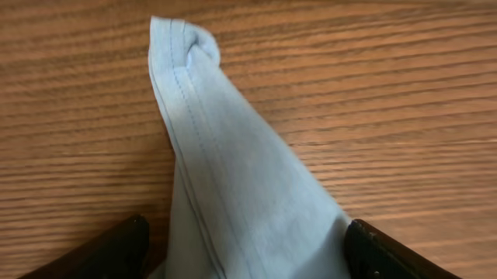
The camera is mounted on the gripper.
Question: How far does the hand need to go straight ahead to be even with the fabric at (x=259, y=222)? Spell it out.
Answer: One centimetre

